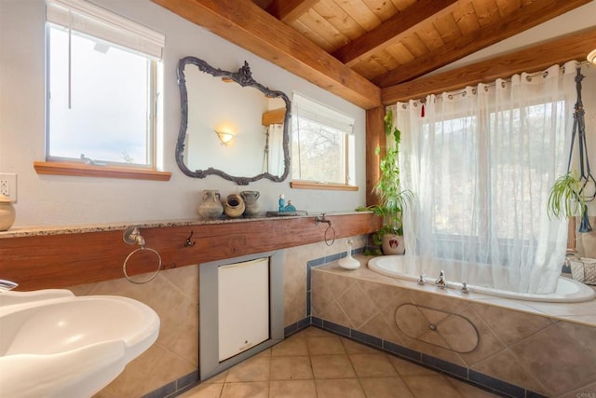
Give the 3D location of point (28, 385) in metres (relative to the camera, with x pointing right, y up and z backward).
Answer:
(-0.49, -0.34, -0.47)

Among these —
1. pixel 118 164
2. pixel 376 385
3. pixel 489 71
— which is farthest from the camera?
pixel 489 71

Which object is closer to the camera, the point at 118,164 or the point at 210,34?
the point at 118,164

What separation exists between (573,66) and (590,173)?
85 centimetres

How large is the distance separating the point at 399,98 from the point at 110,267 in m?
3.03

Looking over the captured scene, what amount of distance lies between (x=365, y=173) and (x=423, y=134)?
76 centimetres

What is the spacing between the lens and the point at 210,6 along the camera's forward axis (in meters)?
1.52

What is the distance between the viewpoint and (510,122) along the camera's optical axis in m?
2.28

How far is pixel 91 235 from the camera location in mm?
1129

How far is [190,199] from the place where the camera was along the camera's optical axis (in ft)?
5.29

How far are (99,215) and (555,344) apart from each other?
2436mm

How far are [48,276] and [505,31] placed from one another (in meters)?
3.66

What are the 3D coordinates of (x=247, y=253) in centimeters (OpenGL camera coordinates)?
(-33, -35, -170)

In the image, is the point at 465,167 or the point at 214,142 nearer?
the point at 214,142

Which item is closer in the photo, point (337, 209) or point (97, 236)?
point (97, 236)

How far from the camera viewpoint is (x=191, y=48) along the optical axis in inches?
63.7

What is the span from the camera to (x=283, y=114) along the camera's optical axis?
86.4 inches

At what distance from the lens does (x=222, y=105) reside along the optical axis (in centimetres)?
178

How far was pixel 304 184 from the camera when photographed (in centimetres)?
237

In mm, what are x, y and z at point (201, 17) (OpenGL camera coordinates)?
(-575, 1083, -1566)

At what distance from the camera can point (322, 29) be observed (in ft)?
7.24

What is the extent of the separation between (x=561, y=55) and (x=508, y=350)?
228cm

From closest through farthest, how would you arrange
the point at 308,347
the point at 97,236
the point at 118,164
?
the point at 97,236 < the point at 118,164 < the point at 308,347
